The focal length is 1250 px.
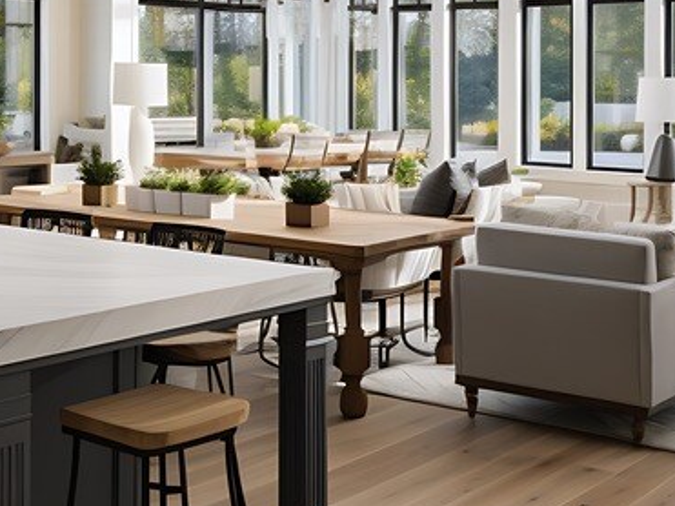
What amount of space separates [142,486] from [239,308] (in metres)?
0.55

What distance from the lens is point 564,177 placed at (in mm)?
12455

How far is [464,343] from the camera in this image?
549 cm

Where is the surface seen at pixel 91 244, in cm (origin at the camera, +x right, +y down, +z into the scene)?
(-85, -3, 433)

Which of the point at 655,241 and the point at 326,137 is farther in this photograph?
the point at 326,137

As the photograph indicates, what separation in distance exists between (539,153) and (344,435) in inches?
323

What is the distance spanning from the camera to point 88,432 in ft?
10.2

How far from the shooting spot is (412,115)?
13.8 m

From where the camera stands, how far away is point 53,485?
11.3 feet

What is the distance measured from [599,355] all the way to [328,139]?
269 inches

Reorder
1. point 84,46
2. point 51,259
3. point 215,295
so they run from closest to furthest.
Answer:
point 215,295 < point 51,259 < point 84,46

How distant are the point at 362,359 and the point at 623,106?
7611 millimetres

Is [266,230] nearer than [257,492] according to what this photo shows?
No

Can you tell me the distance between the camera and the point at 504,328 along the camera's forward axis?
5.37 meters

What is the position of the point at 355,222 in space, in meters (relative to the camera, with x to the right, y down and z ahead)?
(0.09, -0.15, 6.24)

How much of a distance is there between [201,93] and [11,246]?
28.5 feet

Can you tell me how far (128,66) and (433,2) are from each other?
557 cm

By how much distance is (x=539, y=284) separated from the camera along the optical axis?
5236 mm

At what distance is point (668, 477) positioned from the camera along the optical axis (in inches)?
185

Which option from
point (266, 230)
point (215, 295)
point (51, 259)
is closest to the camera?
point (215, 295)

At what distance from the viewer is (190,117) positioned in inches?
496

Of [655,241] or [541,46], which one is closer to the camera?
[655,241]

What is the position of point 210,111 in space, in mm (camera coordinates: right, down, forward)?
(-1321, -1463, 12854)
